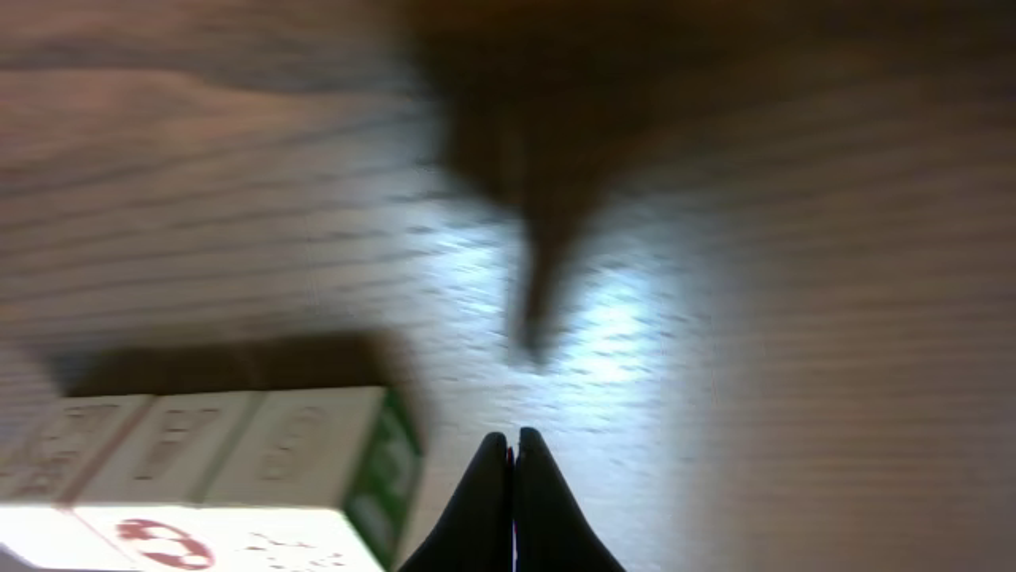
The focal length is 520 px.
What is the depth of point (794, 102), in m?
0.069
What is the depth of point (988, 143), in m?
0.069
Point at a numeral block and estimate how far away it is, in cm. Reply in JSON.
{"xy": [311, 490], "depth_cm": 9.3}
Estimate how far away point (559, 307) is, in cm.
9.5
